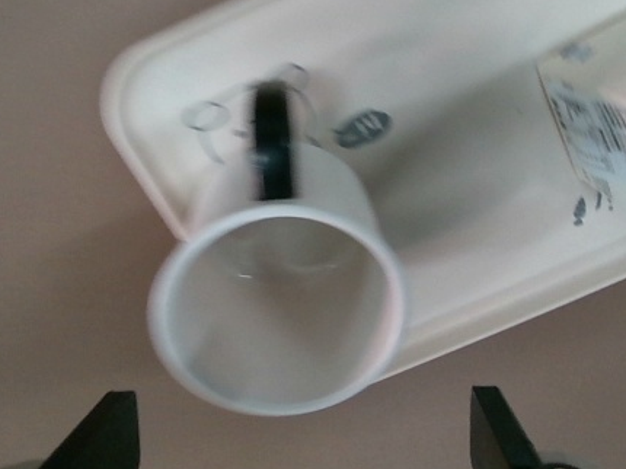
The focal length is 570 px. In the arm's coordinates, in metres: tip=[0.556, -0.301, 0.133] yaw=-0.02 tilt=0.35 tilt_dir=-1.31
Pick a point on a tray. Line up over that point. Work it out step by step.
Tray: pixel (405, 37)
Where the gripper would land: (295, 201)
Error right in the image ≈ 0.055 m
Error up in the image ≈ 0.080 m
Image right, in the arm's axes = (cos(yaw), sin(yaw)) = (cos(-0.02), sin(-0.02)) = (1.000, -0.020)
Image up, in the arm's axes = (-sin(yaw), cos(yaw)) = (0.020, 1.000)
Move = error right · image right + error up · image up = 0.055 · (1.000, -0.020) + 0.080 · (0.020, 1.000) = (0.057, 0.079) m
Target = tip + move = (0.556, -0.301) + (0.057, 0.079) = (0.613, -0.222) m
Length of the move = √(0.057² + 0.079²) = 0.097 m
Lined up before moving (within 0.02 m)? 0.097 ≥ 0.02, so no
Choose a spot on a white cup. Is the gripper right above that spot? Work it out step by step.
White cup: pixel (278, 306)
Where the gripper would land: (295, 201)
Error right in the image ≈ -0.011 m
Error up in the image ≈ -0.045 m
Image right, in the arm's axes = (cos(yaw), sin(yaw)) = (cos(-0.02), sin(-0.02)) = (1.000, -0.020)
Image up, in the arm's axes = (-sin(yaw), cos(yaw)) = (0.020, 1.000)
Move = error right · image right + error up · image up = -0.011 · (1.000, -0.020) + (-0.045) · (0.020, 1.000) = (-0.012, -0.045) m
Target = tip + move = (0.556, -0.301) + (-0.012, -0.045) = (0.544, -0.346) m
Length of the move = √((-0.012)² + (-0.045)²) = 0.047 m
Lined up (within 0.02 m)? 0.047 ≥ 0.02, so no
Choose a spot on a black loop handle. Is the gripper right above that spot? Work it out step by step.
Black loop handle: pixel (272, 120)
Where the gripper would land: (295, 201)
Error right in the image ≈ -0.007 m
Error up in the image ≈ 0.060 m
Image right, in the arm's axes = (cos(yaw), sin(yaw)) = (cos(-0.02), sin(-0.02)) = (1.000, -0.020)
Image up, in the arm's axes = (-sin(yaw), cos(yaw)) = (0.020, 1.000)
Move = error right · image right + error up · image up = -0.007 · (1.000, -0.020) + 0.060 · (0.020, 1.000) = (-0.006, 0.060) m
Target = tip + move = (0.556, -0.301) + (-0.006, 0.060) = (0.550, -0.241) m
Length of the move = √((-0.006)² + 0.060²) = 0.060 m
Lined up (within 0.02 m)? 0.060 ≥ 0.02, so no
